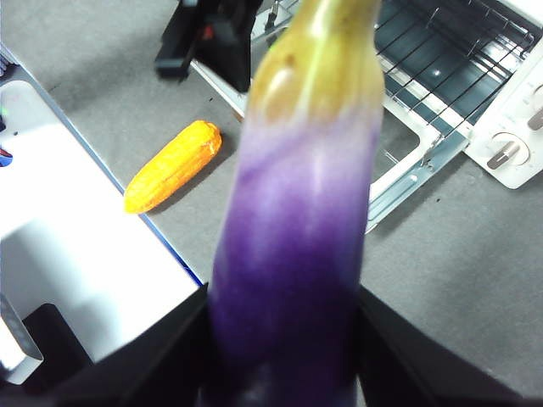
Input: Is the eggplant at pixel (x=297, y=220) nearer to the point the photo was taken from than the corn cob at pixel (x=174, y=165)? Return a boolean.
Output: true
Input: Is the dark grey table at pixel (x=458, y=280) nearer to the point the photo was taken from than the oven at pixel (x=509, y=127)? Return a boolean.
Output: false
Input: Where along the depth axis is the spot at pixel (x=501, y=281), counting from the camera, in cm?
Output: 40.0 cm
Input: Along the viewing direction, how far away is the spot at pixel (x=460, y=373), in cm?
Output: 7.2 cm
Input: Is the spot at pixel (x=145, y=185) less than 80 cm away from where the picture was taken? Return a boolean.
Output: true
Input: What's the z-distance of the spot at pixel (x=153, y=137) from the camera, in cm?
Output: 47.7 cm
